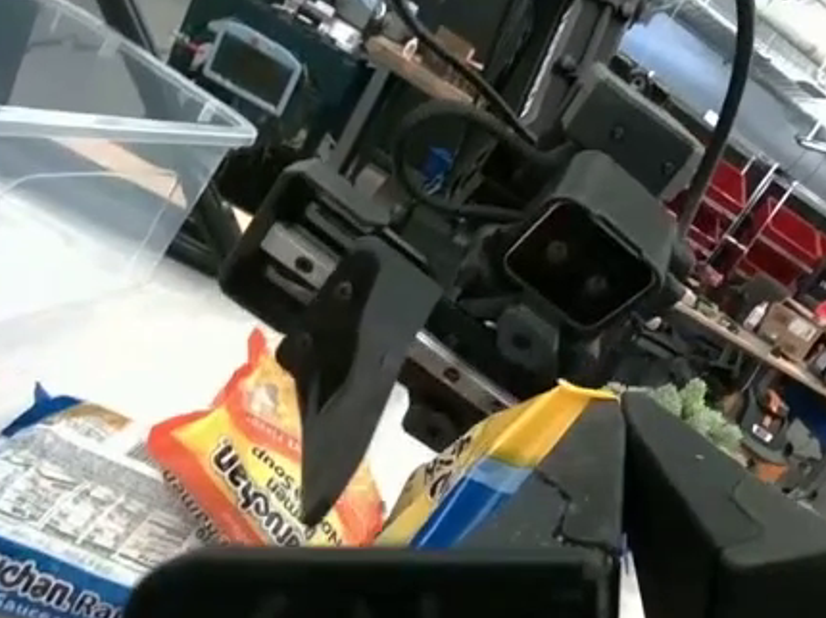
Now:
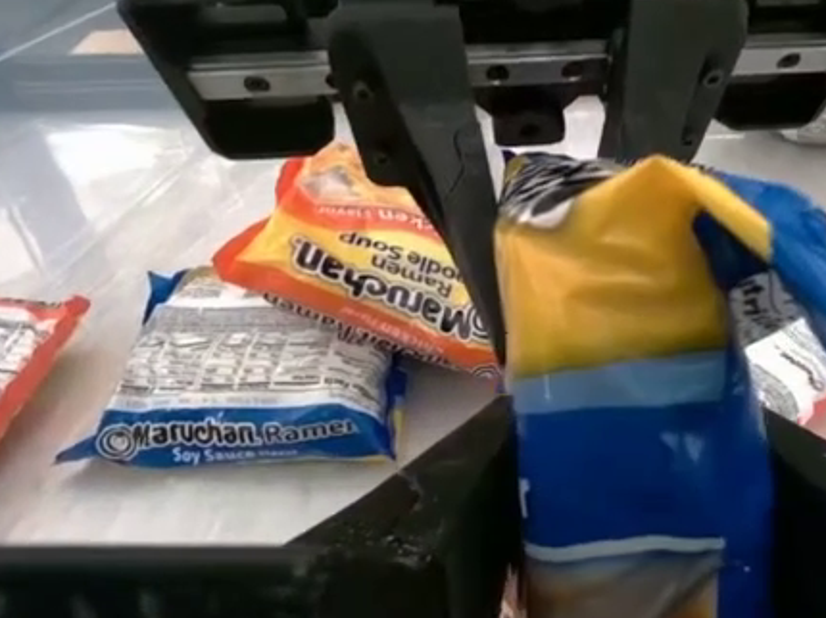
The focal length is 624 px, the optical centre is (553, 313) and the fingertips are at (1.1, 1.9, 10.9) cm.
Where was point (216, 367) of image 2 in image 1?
[69, 513]
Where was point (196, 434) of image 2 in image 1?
[3, 573]
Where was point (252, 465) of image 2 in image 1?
out of view
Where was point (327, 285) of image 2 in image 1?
[227, 488]
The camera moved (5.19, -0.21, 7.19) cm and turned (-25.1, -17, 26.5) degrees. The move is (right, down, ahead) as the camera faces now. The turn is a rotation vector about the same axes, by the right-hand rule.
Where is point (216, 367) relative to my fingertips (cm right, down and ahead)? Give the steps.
Match in image 1: (69, 513)
Lens distortion: small
Corrected for the turn = (69, 513) rotated by (25.1, 17, -26.5) degrees = (389, 348)
Parallax in x = 389 − 216 = 173 px
Pixels from centre = 389 − 553 = -164 px
Depth = (focal length × move right − pixels from centre × move ahead) ÷ parallax = (624 × 5.19 − (-164) × 7.19) ÷ 173 = (3238.56 − (-1179.16)) ÷ 173 = 4417.72 ÷ 173 = 25.5 cm
Right of the camera = (x − centre x) × depth ÷ focal length = (216 − 553) × 25.5 ÷ 624 = -13.8 cm
Down from the camera = (y − centre y) × depth ÷ focal length = (367 − 313) × 25.5 ÷ 624 = 2.2 cm
From the fingertips = (right, down, depth) − fingertips = (-13.8, 2.2, 25.5) − (1.1, 1.9, 10.9) = (-14.9, 0.3, 14.6) cm
If I closed now, would that point be between the fingertips? no
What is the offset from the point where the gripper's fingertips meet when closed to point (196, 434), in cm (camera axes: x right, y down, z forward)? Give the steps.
Match in image 1: (3, 573)
Lens distortion: small
Corrected for the turn = (3, 573) rotated by (25.1, 17, -26.5) degrees = (377, 400)
Parallax in x = 377 − 196 = 181 px
Pixels from centre = 377 − 553 = -176 px
Depth = (focal length × move right − pixels from centre × move ahead) ÷ parallax = (624 × 5.19 − (-176) × 7.19) ÷ 181 = (3238.56 − (-1265.44)) ÷ 181 = 4504 ÷ 181 = 24.9 cm
Right of the camera ≈ -14.4 cm
Down from the camera ≈ 4.9 cm
From the fingertips = (right, down, depth) − fingertips = (-14.4, 4.9, 24.9) − (1.1, 1.9, 10.9) = (-15.5, 3.0, 14.0) cm
If I closed now, would that point be between the fingertips? no
